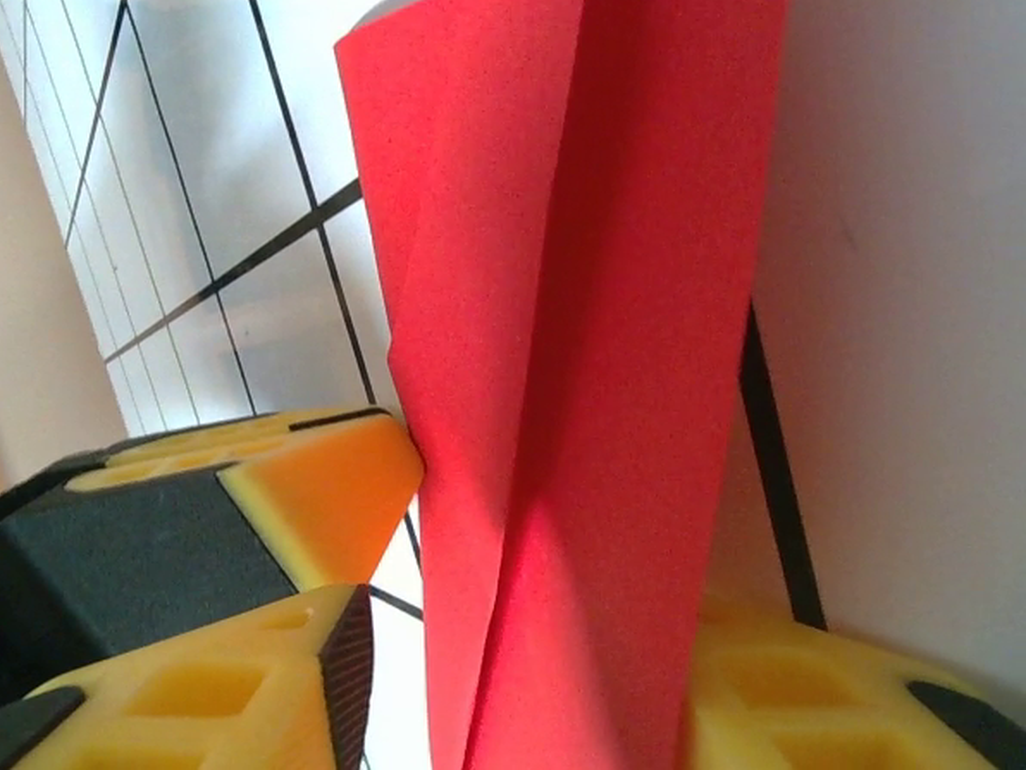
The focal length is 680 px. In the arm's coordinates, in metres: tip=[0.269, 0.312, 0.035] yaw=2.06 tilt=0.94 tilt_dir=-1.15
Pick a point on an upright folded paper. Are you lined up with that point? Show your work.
Upright folded paper: at (579, 288)
Going straight down, the gripper lands at: (605, 550)
Error right in the picture ≈ 0.006 m, after correcting for the viewing angle (in raw pixels, the point is left of the landing spot)
Error up in the picture ≈ 0.047 m
Picture right, in the arm's axes = (cos(yaw), sin(yaw)) = (cos(2.06), sin(2.06)) = (-0.470, 0.883)
Picture up, in the arm's axes = (-sin(yaw), cos(yaw)) = (-0.883, -0.470)
Move = error right × picture right + error up × picture up = 0.006 × (-0.470, 0.883) + 0.047 × (-0.883, -0.470) = (-0.044, -0.017) m
New position = tip + move = (0.269, 0.312) + (-0.044, -0.017) = (0.225, 0.295) m
Length of the move = √((-0.044)² + (-0.017)²) = 0.047 m
Lined up (within 0.02 m)? 0.047 ≥ 0.02, so no
